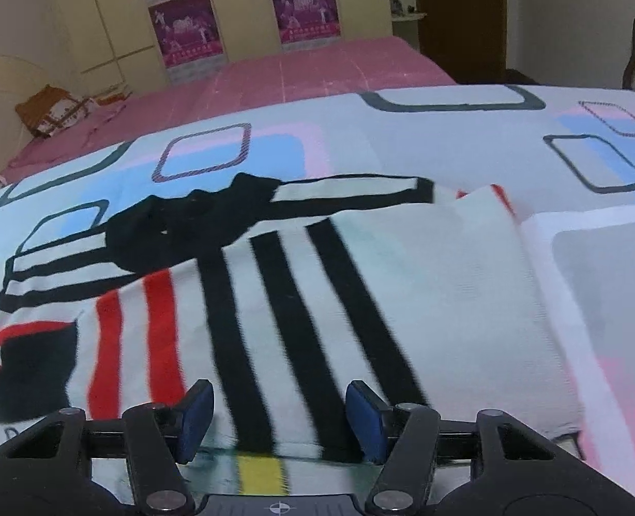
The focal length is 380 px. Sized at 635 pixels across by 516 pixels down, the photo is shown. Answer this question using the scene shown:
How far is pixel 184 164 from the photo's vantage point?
1.273ft

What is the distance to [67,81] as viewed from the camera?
1.821m

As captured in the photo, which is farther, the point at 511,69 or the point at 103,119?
the point at 511,69

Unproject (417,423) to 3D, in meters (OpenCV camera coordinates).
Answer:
(0.025, 0.039, 0.084)

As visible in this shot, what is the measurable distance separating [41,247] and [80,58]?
2.414 m

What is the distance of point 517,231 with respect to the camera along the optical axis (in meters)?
0.236

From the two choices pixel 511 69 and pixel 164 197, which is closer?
pixel 164 197

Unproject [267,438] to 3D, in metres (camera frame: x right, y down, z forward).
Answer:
(-0.021, 0.080, 0.157)

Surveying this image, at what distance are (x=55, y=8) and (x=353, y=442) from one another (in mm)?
2774

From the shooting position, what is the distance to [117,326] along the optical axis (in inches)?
8.28

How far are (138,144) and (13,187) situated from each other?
244 mm

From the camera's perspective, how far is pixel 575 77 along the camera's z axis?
202.3 centimetres

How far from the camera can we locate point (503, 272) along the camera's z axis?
21.3 cm

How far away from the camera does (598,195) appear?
27.8 centimetres

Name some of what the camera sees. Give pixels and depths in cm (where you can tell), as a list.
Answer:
- small knit sweater [332, 295]: 21.5 cm
- black cuff [32, 373]: 18.6 cm
- pink bedspread [306, 73]: 136.7 cm
- patterned bedsheet [617, 259]
- cushion [53, 109]: 147.0 cm

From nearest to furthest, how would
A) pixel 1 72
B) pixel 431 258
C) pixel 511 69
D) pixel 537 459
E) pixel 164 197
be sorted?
pixel 537 459, pixel 431 258, pixel 164 197, pixel 1 72, pixel 511 69

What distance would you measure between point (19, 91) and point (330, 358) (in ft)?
6.771

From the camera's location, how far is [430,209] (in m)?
0.262
